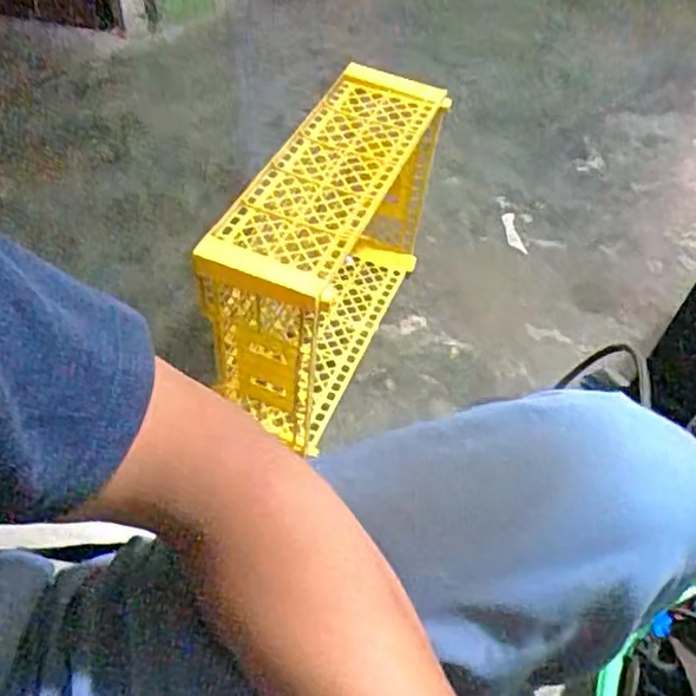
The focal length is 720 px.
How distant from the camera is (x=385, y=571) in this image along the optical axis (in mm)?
348

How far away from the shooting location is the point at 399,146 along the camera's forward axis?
2.802 ft

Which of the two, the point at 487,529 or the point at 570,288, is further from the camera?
the point at 570,288

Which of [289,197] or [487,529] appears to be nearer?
[487,529]

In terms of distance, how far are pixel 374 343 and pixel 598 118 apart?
1.079 m

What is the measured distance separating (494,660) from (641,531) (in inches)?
3.78

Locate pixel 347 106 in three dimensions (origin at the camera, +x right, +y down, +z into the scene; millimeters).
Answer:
(-1, -296, 884)

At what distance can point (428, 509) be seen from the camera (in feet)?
1.262

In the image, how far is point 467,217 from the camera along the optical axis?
4.323 ft

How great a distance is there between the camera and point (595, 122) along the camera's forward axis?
5.848ft

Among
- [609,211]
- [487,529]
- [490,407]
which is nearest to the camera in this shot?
[487,529]

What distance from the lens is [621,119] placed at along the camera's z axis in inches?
68.39

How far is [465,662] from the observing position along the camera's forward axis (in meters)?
0.359

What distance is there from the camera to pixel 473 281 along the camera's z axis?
54.47 inches

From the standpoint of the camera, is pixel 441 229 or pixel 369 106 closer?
pixel 369 106

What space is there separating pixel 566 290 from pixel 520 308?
101 millimetres

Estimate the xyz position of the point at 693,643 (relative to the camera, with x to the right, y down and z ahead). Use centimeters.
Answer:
(31.3, 26.8, 65.5)

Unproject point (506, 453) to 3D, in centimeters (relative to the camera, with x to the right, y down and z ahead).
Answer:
(8.5, 5.7, 38.9)

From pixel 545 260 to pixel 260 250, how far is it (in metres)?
0.702

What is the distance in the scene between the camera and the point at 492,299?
1375mm

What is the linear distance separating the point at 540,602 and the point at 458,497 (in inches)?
2.58

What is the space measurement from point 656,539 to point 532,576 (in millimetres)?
61

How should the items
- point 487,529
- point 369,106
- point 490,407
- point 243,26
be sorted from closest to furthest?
point 487,529, point 490,407, point 369,106, point 243,26
